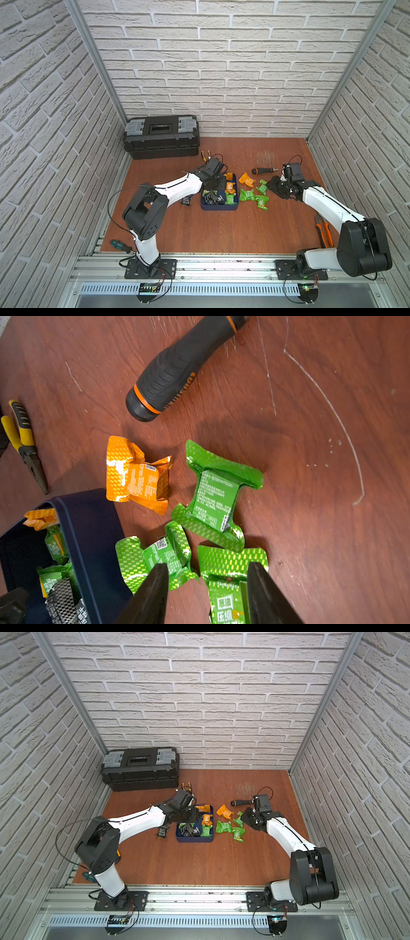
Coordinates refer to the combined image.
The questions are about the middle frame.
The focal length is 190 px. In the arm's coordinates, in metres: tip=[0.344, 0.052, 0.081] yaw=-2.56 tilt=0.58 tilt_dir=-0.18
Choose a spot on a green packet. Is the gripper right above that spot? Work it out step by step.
Green packet: pixel (226, 605)
Where the gripper would land: (248, 526)
Offset right in the image ≈ -0.012 m
Offset up in the image ≈ -0.057 m
Image right, in the arm's axes = (cos(yaw), sin(yaw)) = (cos(-2.56), sin(-2.56)) = (-0.836, -0.549)
Image up, in the arm's axes = (-sin(yaw), cos(yaw)) = (0.549, -0.836)
Move = offset right · image right + offset up · image up = -0.012 · (-0.836, -0.549) + (-0.057) · (0.549, -0.836) = (-0.021, 0.054) m
New position = tip + move = (0.344, 0.052) + (-0.021, 0.054) = (0.323, 0.106) m
Length of the move = √((-0.021)² + 0.054²) = 0.058 m
Lined up (within 0.02 m)? 0.058 ≥ 0.02, so no
